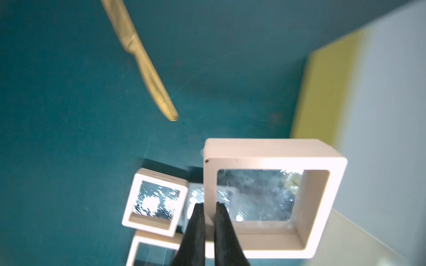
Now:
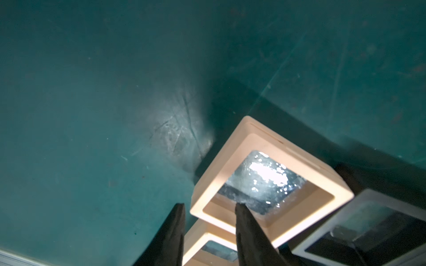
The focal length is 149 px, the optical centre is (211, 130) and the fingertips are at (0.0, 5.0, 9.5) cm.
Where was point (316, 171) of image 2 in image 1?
[168, 182]
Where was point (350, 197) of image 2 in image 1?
[187, 189]
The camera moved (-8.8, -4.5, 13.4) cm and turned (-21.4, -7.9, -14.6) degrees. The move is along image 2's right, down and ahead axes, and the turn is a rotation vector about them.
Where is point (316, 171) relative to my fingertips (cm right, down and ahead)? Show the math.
Same point in image 1: (168, 182)
Lens distortion: small
Without the rotation = (168, 182) rotated by (21.4, 7.9, 14.6) degrees = (187, 115)
Disparity in x = 187 - 316 = -129 px
Pixels from centre = 187 - 211 = -24 px
Depth = (focal length × move right - pixels from centre × move ahead) / disparity = (149 × (-8.8) - (-24) × 13.4) / (-129) = (-1311.2 - (-321.6)) / (-129) = -989.6 / (-129) = 7.7 cm
Right of the camera = (x - centre x) × depth / focal length = (316 - 211) × 7.7 / 149 = 5.4 cm
Down from the camera = (y - centre y) × depth / focal length = (171 - 130) × 7.7 / 149 = 2.1 cm
From the fingertips = (right, down, depth) - fingertips = (5.4, 2.1, 7.7) - (0.0, 5.0, 9.5) = (5.4, -2.9, -1.8) cm
Between the fingers? no
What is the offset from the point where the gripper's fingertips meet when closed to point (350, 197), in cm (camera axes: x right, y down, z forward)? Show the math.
Same point in image 1: (187, 189)
Lens distortion: small
Without the rotation = (187, 189) rotated by (21.4, 7.9, 14.6) degrees = (202, 126)
Disparity in x = 202 - 350 = -148 px
Pixels from centre = 202 - 211 = -9 px
Depth = (focal length × move right - pixels from centre × move ahead) / disparity = (149 × (-8.8) - (-9) × 13.4) / (-148) = (-1311.2 - (-120.6)) / (-148) = -1190.6 / (-148) = 8.0 cm
Right of the camera ≈ 7.6 cm
Down from the camera ≈ 3.4 cm
From the fingertips = (right, down, depth) - fingertips = (7.6, 3.4, 8.0) - (0.0, 5.0, 9.5) = (7.6, -1.6, -1.5) cm
Between the fingers? no
